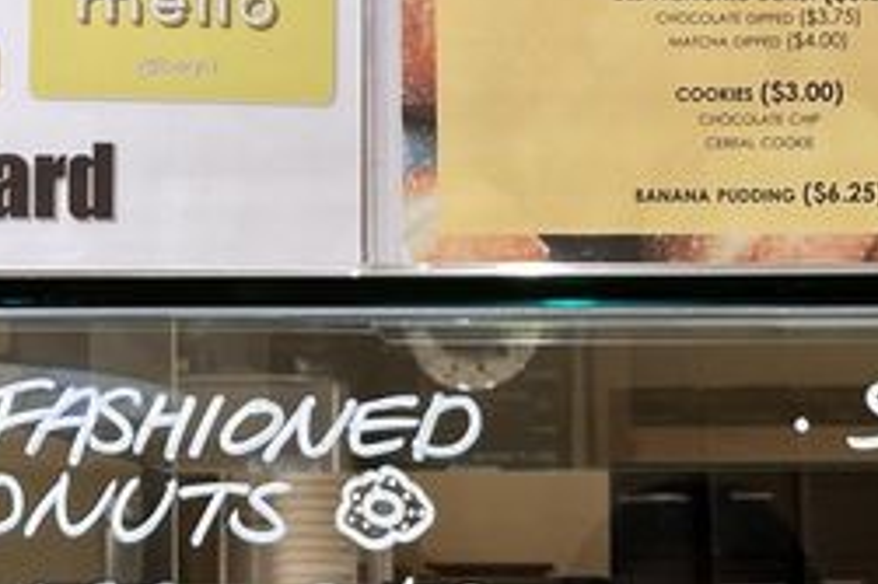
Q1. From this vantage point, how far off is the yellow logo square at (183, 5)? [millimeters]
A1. about 1117 mm

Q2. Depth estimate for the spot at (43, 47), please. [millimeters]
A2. about 1114 mm

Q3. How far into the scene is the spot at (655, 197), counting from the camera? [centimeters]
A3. about 111.4 cm

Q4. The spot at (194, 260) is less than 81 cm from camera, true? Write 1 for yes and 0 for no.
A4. 0

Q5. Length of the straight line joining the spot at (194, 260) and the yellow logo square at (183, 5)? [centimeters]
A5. about 8.3 cm

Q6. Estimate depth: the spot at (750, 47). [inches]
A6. about 43.9 in

